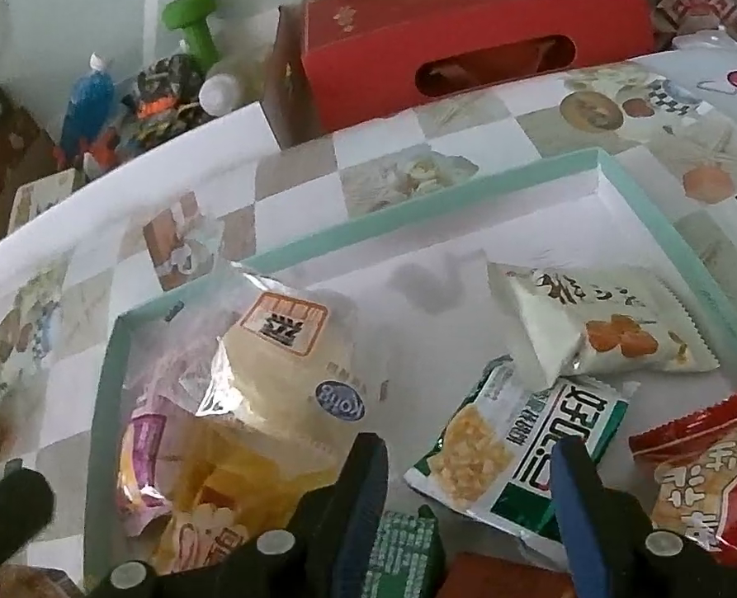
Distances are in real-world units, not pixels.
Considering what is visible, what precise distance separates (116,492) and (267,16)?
59.6 cm

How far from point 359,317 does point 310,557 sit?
0.600 feet

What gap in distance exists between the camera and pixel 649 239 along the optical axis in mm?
214

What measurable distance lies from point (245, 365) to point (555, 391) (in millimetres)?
113

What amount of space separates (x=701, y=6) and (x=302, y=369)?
584mm

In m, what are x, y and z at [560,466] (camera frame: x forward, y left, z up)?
(0.099, -0.040, -0.036)

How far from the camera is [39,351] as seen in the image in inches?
13.18

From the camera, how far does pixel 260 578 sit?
6.8 centimetres

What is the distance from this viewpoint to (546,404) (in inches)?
6.51

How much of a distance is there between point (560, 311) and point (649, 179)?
5.39 inches

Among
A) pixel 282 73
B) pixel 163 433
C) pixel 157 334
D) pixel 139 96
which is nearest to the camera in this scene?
pixel 163 433

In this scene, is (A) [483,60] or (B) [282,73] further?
(B) [282,73]

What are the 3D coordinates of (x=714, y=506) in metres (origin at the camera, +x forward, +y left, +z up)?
(0.103, -0.089, -0.056)

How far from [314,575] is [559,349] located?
124 millimetres

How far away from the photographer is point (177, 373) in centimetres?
21.4

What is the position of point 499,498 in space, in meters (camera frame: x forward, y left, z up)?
(0.149, -0.040, -0.064)

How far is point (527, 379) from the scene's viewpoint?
0.170 m

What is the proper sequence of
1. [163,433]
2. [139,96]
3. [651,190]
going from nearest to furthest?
[163,433], [651,190], [139,96]

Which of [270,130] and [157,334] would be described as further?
[270,130]

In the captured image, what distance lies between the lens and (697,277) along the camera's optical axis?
0.181 metres

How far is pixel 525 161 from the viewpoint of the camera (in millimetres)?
292

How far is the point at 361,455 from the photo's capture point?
10.4cm
